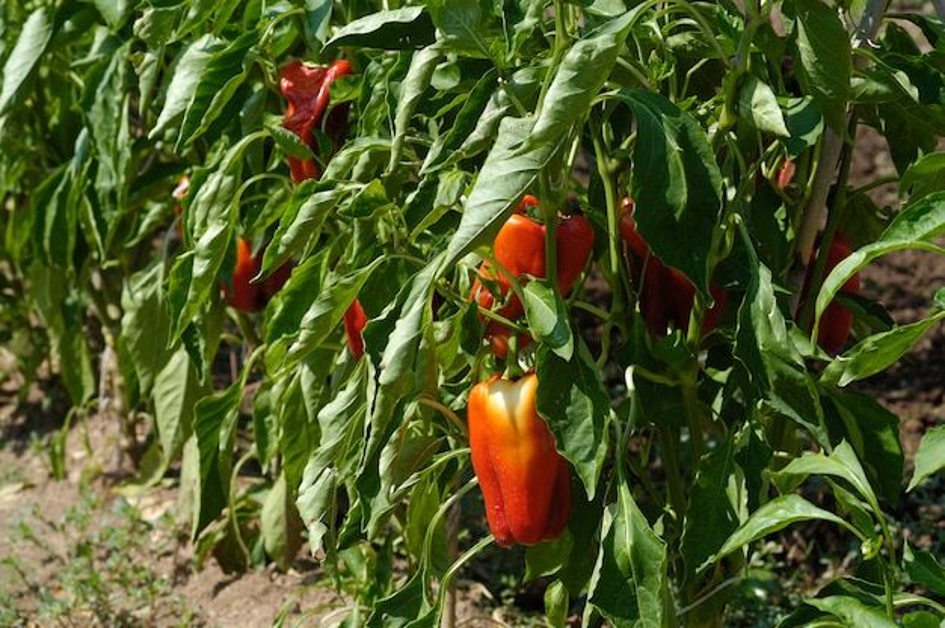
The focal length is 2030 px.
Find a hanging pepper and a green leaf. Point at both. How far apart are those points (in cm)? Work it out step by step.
Hanging pepper: pixel (517, 462), depth ≈ 140.7 cm
Green leaf: pixel (674, 184), depth ≈ 129.4 cm
Difference in the image plane ≈ 21.0 cm
Depth difference = 140.7 − 129.4 = 11.3 cm
Total distance = √(difference in the image plane² + depth difference²) = √(21.0² + 11.3²) = 23.8 cm
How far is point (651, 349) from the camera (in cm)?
144.8
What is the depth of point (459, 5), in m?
1.335
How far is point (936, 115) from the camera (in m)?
1.456
